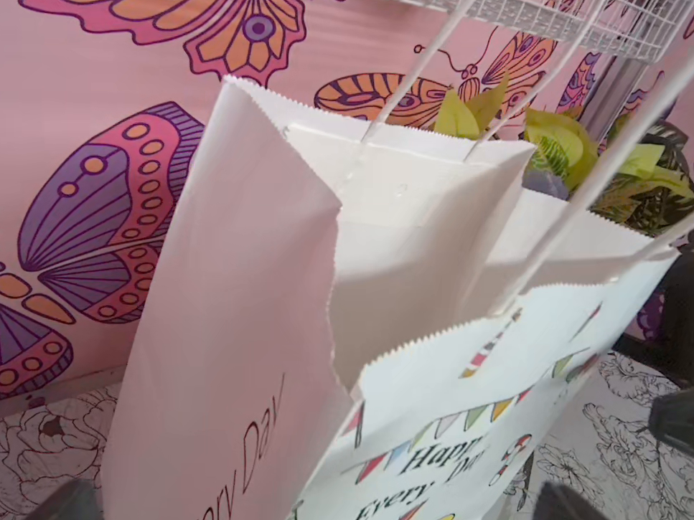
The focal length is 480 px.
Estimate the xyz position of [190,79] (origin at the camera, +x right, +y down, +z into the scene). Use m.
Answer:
(-0.105, -0.112, 0.311)

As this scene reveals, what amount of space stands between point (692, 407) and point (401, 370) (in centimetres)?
12.8

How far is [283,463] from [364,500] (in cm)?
4.3

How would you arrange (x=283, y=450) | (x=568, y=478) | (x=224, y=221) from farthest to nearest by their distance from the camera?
(x=568, y=478), (x=224, y=221), (x=283, y=450)

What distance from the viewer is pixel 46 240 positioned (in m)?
0.310

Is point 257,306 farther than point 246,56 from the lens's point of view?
No

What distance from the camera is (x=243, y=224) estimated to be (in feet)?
0.551

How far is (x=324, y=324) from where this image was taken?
13.1cm

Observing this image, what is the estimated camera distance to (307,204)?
144 mm

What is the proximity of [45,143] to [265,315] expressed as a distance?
8.32 inches

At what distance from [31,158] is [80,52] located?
67 mm

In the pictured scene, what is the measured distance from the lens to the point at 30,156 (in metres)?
0.275

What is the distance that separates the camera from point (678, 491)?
0.514 m

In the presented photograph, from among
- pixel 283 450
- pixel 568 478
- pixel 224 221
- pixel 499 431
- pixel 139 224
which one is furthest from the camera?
pixel 568 478

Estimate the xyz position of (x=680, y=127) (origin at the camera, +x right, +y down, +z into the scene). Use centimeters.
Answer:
(43.2, -16.4, 65.0)

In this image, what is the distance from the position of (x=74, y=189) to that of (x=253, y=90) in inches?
7.66

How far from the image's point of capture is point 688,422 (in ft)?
0.603

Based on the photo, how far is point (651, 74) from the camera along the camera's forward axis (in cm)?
65.5

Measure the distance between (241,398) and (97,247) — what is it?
23.0 cm

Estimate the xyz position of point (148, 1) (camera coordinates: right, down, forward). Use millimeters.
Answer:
(-116, -141, 269)

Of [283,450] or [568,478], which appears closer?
[283,450]

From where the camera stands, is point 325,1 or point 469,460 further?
point 325,1

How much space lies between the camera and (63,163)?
0.289m
